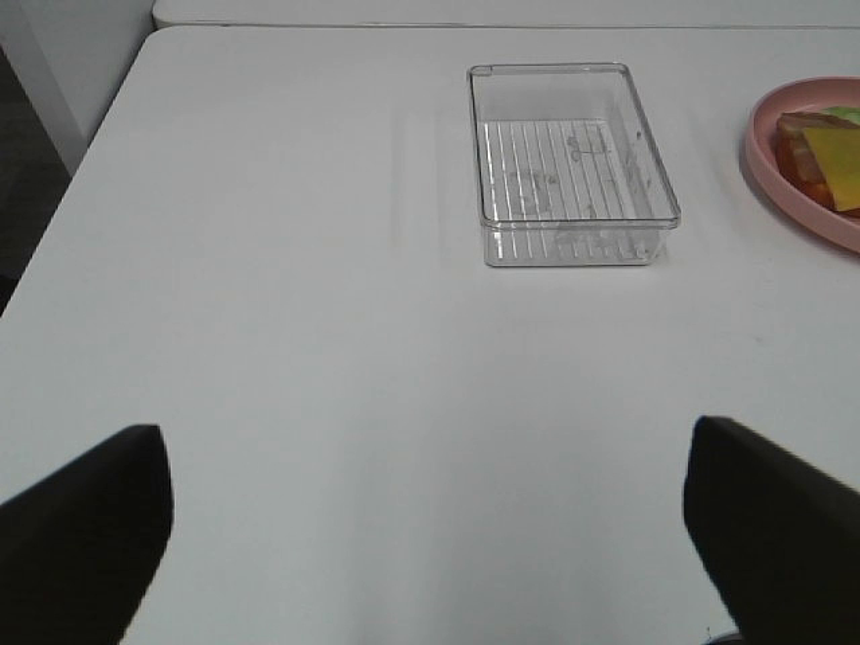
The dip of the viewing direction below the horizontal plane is 53°.
